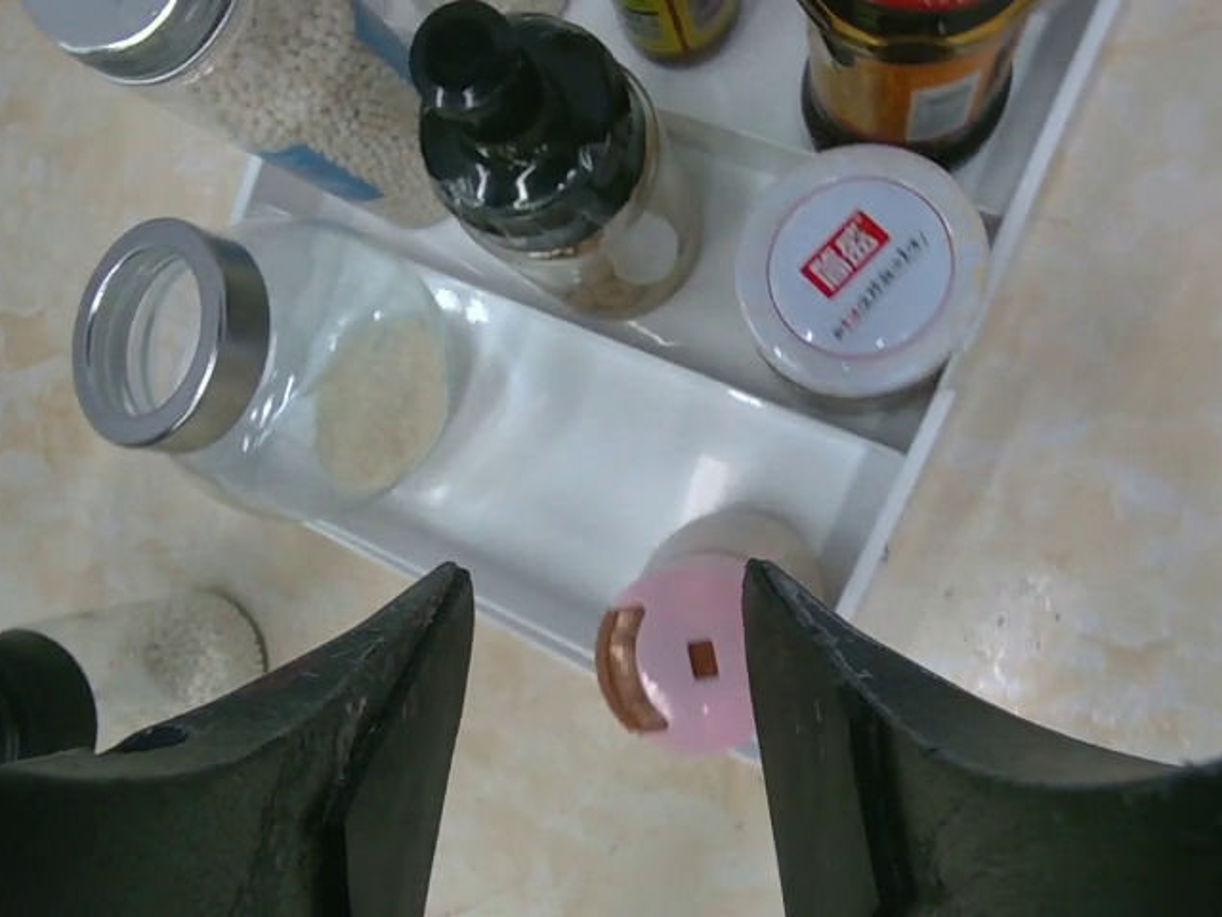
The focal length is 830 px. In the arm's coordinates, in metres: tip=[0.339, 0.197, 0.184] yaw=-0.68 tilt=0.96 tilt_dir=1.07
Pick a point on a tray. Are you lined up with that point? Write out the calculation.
Tray: pixel (583, 459)
Spot straight below the gripper: (668, 562)
Offset right in the picture ≈ -0.055 m
Offset up in the picture ≈ 0.034 m
Picture right, in the arm's axes = (cos(yaw), sin(yaw)) = (cos(-0.68), sin(-0.68)) = (0.778, -0.629)
Picture up, in the arm's axes = (-sin(yaw), cos(yaw)) = (0.629, 0.778)
Move = offset right × picture right + offset up × picture up = -0.055 × (0.778, -0.629) + 0.034 × (0.629, 0.778) = (-0.021, 0.061) m
Goal = tip + move = (0.339, 0.197) + (-0.021, 0.061) = (0.318, 0.258) m
Length of the move = √((-0.021)² + 0.061²) = 0.065 m
Lined up (within 0.02 m)? 0.065 ≥ 0.02, so no
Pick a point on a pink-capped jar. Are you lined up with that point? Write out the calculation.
Pink-capped jar: pixel (688, 669)
Spot straight below the gripper: (668, 562)
Offset right in the picture ≈ 0.005 m
Offset up in the picture ≈ -0.025 m
Picture right, in the arm's axes = (cos(yaw), sin(yaw)) = (cos(-0.68), sin(-0.68)) = (0.778, -0.629)
Picture up, in the arm's axes = (-sin(yaw), cos(yaw)) = (0.629, 0.778)
Move = offset right × picture right + offset up × picture up = 0.005 × (0.778, -0.629) + (-0.025) × (0.629, 0.778) = (-0.012, -0.023) m
Goal = tip + move = (0.339, 0.197) + (-0.012, -0.023) = (0.327, 0.174) m
Length of the move = √((-0.012)² + (-0.023)²) = 0.026 m
Lined up (within 0.02 m)? 0.026 ≥ 0.02, so no
